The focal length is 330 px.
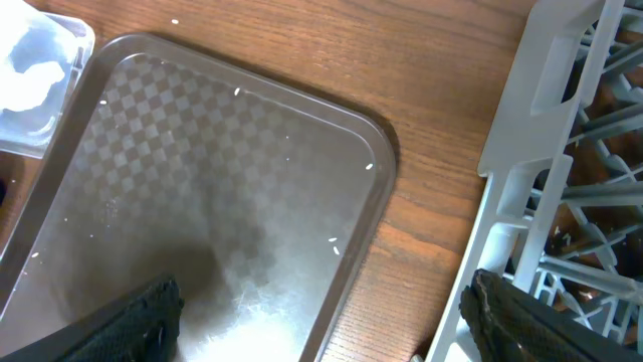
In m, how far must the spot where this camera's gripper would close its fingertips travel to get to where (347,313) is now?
0.193

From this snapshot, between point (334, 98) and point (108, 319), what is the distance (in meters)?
0.250

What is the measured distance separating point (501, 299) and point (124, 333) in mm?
86

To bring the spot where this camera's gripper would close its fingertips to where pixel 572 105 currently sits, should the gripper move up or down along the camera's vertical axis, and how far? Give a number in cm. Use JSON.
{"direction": "up", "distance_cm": 7.4}

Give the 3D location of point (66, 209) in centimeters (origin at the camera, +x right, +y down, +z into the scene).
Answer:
(-23.8, 2.9, 30.5)

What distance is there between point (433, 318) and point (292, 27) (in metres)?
0.278

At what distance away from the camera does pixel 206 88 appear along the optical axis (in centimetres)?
30.0

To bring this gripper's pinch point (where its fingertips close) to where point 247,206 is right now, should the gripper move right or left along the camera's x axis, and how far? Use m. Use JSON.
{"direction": "left", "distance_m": 0.062}

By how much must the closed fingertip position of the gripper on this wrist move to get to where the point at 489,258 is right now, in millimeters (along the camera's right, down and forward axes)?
(108, 15, 109)

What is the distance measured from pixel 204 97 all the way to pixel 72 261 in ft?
0.643

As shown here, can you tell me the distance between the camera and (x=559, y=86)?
7.99 inches

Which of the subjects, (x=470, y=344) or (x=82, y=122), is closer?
(x=470, y=344)

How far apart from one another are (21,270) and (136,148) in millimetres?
159

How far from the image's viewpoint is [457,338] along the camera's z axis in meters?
0.199

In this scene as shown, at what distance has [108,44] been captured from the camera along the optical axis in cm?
30.4

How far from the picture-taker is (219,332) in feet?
0.913

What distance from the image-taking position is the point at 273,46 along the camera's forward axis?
29.8cm

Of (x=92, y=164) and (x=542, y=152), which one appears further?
(x=92, y=164)

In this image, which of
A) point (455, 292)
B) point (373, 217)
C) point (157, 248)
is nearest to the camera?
point (455, 292)

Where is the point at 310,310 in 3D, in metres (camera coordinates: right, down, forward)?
(-0.006, 0.109, 0.271)

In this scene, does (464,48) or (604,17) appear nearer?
(604,17)

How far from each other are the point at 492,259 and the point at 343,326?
132 mm

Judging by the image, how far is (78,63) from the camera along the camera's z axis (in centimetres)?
30.8

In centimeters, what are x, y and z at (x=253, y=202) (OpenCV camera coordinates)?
(-5.6, 2.0, 28.5)

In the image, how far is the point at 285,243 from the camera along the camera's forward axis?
278 millimetres

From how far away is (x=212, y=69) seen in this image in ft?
0.978

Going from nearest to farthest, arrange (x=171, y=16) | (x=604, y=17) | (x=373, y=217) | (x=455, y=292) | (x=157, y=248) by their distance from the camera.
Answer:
(x=604, y=17), (x=455, y=292), (x=373, y=217), (x=157, y=248), (x=171, y=16)
